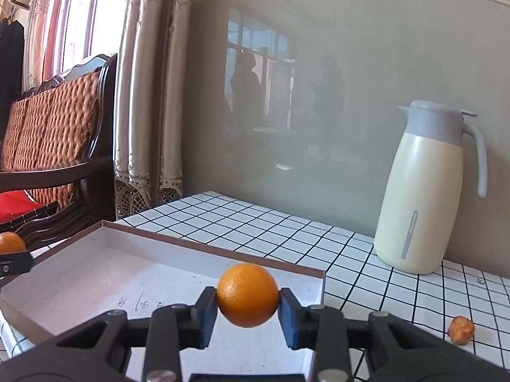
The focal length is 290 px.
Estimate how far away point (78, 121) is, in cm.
78.9
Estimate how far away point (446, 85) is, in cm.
40.7
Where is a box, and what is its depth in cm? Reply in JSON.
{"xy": [112, 266], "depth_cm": 37.7}
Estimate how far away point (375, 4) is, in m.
0.422
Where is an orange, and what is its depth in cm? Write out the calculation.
Position in the image: (247, 294)
Endpoints: (223, 314), (270, 275)
Apparent size = √((270 − 223)² + (314 − 275)²) = 61 px
Actual size ≈ 2.8 cm
Depth = focal length × actual size / apparent size = 290 × 2.8 / 61 = 13.3 cm
